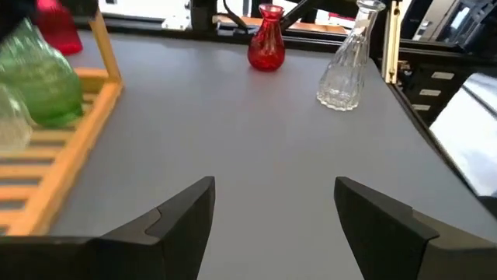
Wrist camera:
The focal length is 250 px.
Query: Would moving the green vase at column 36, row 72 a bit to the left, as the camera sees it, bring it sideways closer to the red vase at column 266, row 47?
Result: no
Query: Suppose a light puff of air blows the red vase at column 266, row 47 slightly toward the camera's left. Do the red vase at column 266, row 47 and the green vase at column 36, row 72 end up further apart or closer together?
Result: closer together
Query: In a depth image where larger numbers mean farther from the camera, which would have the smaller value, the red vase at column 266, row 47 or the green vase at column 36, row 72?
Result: the green vase
